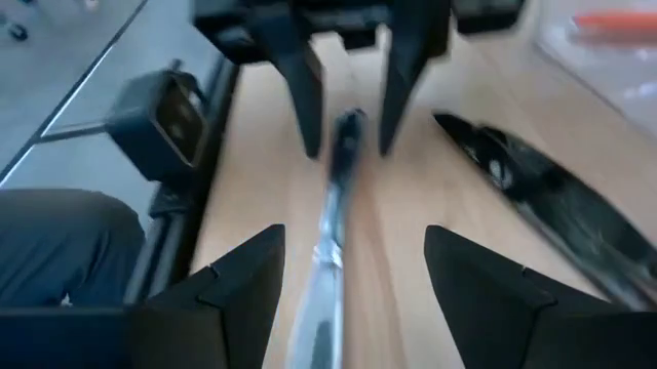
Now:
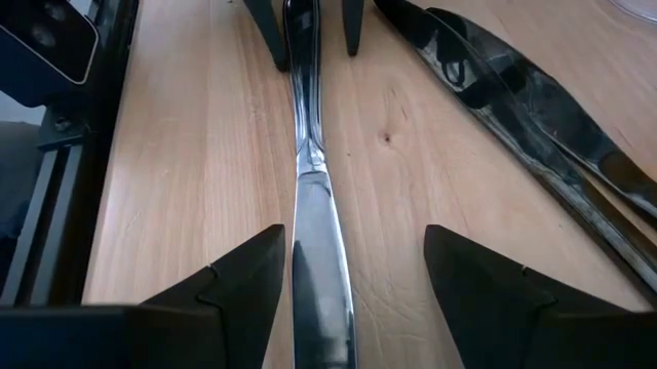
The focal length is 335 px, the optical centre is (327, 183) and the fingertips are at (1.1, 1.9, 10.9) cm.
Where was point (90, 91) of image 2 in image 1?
[195, 172]
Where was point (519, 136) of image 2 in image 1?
[565, 236]
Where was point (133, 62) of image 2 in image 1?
[227, 150]
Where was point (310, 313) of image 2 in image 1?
out of view
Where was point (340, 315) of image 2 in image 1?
out of view
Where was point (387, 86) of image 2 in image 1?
[446, 186]
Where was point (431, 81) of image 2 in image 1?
[485, 183]
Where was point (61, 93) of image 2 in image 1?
[173, 172]
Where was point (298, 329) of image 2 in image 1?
out of view
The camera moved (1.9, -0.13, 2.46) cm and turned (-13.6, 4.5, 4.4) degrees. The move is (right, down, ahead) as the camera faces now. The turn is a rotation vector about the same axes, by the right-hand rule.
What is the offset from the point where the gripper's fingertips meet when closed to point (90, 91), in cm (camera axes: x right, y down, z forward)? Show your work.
In image 1: (195, 172)
Lens distortion: small
With the camera's turn undone = (195, 172) rotated by (13.6, -4.5, -4.4) degrees = (155, 101)
Parallax in x = 155 - 90 = 65 px
Pixels from centre = 155 - 327 = -172 px
Depth = (focal length * move right - pixels from centre * move ahead) / parallax = (335 * 1.9 - (-172) * 2.46) / 65 = (636.5 - (-423.12)) / 65 = 1059.62 / 65 = 16.3 cm
Right of the camera ≈ -11.7 cm
Down from the camera ≈ -4.5 cm
Offset = (right, down, depth) - fingertips = (-11.7, -4.5, 16.3) - (1.1, 1.9, 10.9) = (-12.8, -6.4, 5.4) cm
Would closing now pinch that exact spot? no
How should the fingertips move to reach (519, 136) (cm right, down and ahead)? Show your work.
In image 1: (565, 236)
Lens distortion: small
With the camera's turn undone = (565, 236) rotated by (13.6, -4.5, -4.4) degrees = (527, 139)
Parallax in x = 527 - 519 = 8 px, too small to triangulate
Depth by eye ≈ 12.1 cm
Right of the camera = (x - centre x) * depth / focal length = (519 - 327) * 12.1 / 335 = 6.9 cm
Down from the camera = (y - centre y) * depth / focal length = (136 - 183) * 12.1 / 335 = -1.7 cm
Offset = (right, down, depth) - fingertips = (6.9, -1.7, 12.1) - (1.1, 1.9, 10.9) = (5.8, -3.6, 1.2) cm
Would closing now pinch that exact spot? no
